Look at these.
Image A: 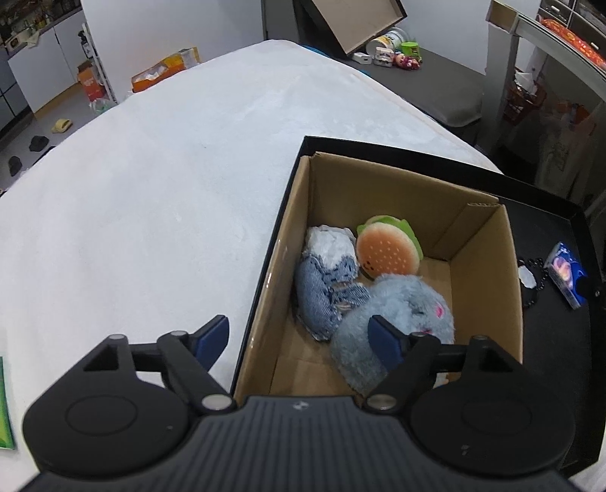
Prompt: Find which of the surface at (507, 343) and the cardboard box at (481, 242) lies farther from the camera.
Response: cardboard box at (481, 242)

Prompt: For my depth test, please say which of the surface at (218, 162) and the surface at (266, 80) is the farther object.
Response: surface at (266, 80)

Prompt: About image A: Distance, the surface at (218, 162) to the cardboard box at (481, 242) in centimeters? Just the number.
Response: 29.7

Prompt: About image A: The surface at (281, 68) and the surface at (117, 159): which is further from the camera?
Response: surface at (281, 68)

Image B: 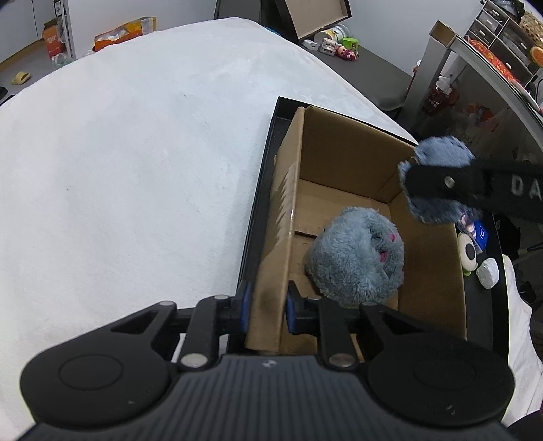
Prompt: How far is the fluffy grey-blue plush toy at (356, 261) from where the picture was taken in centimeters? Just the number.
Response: 17.5

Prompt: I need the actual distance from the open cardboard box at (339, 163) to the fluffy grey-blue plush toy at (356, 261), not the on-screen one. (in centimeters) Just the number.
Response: 11.8

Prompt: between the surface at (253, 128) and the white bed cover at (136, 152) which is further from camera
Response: surface at (253, 128)

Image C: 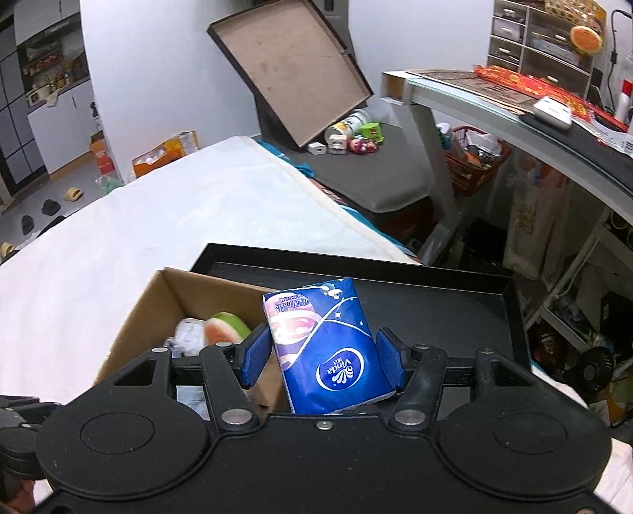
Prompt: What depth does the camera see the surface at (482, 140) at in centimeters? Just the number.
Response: 59.2

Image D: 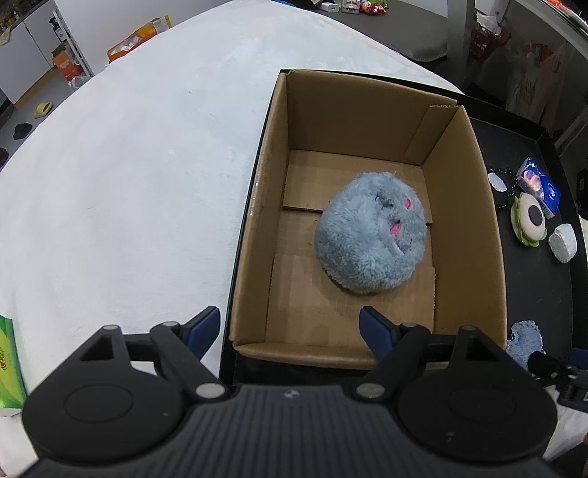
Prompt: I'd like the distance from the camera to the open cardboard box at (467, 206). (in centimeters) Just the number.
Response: 17.2

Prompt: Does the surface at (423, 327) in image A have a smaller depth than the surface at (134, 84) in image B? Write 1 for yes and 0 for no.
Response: 1

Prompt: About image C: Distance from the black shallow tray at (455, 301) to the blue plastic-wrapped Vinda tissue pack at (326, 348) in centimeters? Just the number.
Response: 27.0

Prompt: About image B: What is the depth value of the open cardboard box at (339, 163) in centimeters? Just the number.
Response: 25.0

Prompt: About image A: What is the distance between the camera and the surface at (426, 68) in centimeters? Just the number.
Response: 56.2

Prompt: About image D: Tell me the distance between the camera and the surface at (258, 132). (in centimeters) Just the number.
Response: 28.7

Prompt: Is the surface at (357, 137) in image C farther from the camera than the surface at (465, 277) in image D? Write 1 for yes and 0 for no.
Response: 1

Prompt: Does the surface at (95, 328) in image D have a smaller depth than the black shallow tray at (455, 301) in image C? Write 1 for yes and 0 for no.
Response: 1

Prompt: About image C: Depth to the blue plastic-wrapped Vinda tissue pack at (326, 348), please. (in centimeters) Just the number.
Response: 12.3

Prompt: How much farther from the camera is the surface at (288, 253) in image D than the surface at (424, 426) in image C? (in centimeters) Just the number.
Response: 17.5

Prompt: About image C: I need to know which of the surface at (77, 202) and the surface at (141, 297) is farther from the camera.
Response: surface at (77, 202)

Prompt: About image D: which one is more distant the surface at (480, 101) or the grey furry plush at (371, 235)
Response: surface at (480, 101)

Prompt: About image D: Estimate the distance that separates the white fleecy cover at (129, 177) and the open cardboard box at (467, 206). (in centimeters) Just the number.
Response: 34.6

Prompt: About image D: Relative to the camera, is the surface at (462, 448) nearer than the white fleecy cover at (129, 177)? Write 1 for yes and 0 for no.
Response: 1

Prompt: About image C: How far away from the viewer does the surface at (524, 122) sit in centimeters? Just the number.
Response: 21.4

